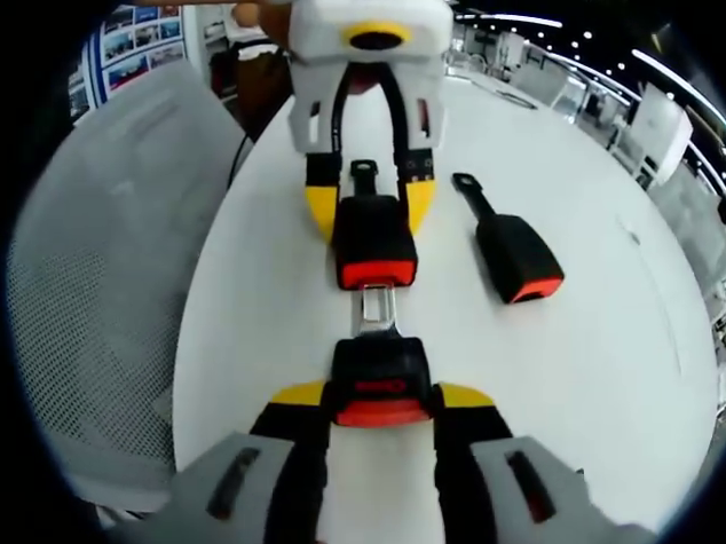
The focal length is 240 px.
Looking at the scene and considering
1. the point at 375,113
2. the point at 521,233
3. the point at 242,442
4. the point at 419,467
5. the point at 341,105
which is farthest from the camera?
the point at 375,113

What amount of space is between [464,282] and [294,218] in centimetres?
14.7

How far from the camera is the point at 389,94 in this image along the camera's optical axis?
0.123m

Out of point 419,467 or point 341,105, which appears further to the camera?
point 341,105

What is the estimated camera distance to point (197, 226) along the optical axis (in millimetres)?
216

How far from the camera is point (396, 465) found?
0.100m

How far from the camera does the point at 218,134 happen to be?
0.241 metres

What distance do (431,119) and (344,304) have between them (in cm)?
13.1

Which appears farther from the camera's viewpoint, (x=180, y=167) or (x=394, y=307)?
(x=180, y=167)

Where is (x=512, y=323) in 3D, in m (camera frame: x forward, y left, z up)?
(0.145, -0.105, -0.036)

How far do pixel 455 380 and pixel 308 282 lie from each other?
0.115 metres

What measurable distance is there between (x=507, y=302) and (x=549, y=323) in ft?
0.151

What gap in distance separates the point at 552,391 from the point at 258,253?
24.4 centimetres

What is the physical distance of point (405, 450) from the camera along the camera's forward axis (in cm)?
10.4

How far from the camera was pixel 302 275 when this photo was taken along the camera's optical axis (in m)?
0.168

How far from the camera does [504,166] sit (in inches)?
10.46

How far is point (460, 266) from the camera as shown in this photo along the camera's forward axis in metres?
0.172

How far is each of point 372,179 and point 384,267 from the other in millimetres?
119

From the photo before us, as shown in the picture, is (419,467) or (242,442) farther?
(419,467)

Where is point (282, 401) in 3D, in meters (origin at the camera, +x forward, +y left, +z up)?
(0.082, 0.032, -0.051)

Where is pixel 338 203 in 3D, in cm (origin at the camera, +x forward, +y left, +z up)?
(16.3, 1.7, 4.8)

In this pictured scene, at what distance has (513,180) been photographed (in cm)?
24.7

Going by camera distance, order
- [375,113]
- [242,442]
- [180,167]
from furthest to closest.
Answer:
[375,113] > [180,167] > [242,442]
